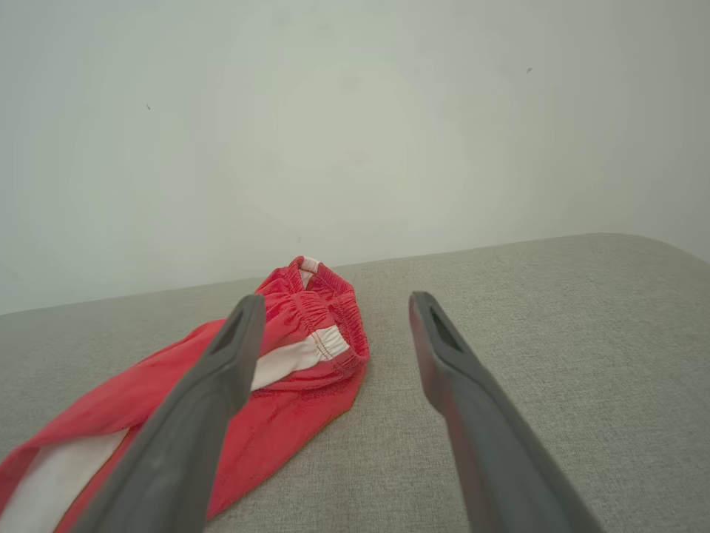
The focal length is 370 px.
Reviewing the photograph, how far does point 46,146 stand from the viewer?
60.1 centimetres

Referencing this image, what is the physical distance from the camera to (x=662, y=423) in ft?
0.647

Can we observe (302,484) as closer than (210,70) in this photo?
Yes

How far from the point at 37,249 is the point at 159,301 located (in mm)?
419

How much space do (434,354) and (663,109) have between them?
68.4cm

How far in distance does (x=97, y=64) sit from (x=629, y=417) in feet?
2.508

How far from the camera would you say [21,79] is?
564mm

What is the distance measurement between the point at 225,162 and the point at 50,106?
0.293 meters

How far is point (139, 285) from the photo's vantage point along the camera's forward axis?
0.685 metres

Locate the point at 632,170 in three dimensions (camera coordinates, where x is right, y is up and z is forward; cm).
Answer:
(44.0, 15.1, 57.5)

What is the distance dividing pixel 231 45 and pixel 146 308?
1.285ft

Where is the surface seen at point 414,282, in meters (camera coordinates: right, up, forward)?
(0.067, -0.018, 0.396)

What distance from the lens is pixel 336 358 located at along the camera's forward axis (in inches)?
9.02

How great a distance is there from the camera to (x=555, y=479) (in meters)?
0.056

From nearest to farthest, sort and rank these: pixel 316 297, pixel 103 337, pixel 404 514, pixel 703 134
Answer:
pixel 404 514
pixel 316 297
pixel 103 337
pixel 703 134

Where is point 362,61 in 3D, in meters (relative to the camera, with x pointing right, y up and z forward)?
(0.012, 0.295, 0.542)

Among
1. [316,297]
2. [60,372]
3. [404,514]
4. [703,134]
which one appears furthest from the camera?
[703,134]

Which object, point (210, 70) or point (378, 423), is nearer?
point (378, 423)

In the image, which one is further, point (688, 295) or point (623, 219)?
point (623, 219)

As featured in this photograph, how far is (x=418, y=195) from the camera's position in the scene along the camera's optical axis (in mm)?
605

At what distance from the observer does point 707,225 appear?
593mm

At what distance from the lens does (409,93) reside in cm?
55.4

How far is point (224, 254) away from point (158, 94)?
26.7cm
